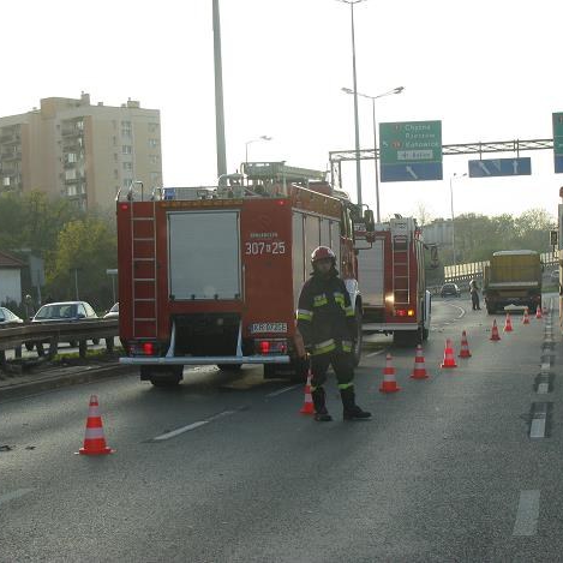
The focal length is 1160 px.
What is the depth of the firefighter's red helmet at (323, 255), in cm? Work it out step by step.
Endpoints: (311, 256), (335, 256)
Actual span ≈ 25.8 cm
Apparent span = 335 − 311 = 24 px
Depth = focal length × actual span ÷ apparent span = 1160 × 25.8 ÷ 24 = 1247.0 cm
